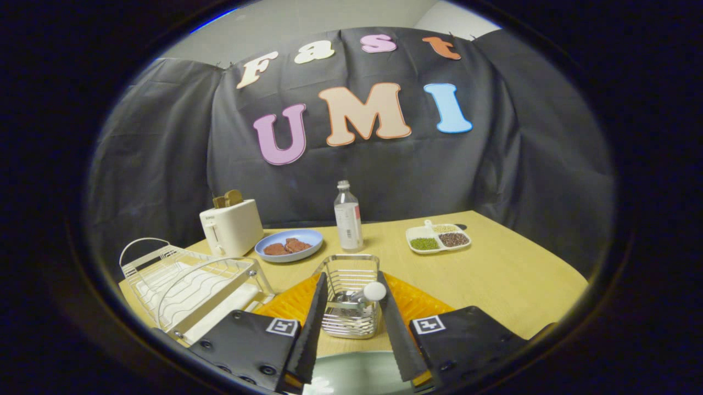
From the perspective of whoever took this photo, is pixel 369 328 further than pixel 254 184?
No

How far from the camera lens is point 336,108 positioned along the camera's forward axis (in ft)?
2.19

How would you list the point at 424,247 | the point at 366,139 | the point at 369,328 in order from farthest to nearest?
the point at 366,139, the point at 424,247, the point at 369,328

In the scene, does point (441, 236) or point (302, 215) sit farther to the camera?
point (302, 215)

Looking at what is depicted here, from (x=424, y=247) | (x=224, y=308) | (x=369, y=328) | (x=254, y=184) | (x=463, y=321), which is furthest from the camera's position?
(x=254, y=184)

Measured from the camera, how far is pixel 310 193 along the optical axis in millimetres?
769

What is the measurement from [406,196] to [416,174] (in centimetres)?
11.0

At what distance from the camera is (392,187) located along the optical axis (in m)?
0.71

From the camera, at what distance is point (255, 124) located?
2.370ft

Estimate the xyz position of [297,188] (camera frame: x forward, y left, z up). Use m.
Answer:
(0.770, 0.252, 0.083)

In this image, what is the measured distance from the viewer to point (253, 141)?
743 mm

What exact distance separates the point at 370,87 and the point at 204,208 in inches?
46.03

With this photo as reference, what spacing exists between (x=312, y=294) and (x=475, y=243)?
430mm

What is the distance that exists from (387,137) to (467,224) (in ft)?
1.58

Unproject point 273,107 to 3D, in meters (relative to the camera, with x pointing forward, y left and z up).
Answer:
(0.694, 0.397, 0.549)

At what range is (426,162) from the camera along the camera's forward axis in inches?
26.42

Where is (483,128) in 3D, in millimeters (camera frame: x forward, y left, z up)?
(578, -570, 388)

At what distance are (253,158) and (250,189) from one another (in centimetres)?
17.8

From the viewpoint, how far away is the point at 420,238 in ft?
1.45

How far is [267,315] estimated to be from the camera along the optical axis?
76 millimetres

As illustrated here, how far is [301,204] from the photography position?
0.79 meters

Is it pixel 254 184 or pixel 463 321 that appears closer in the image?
pixel 463 321

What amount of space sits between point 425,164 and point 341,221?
459mm
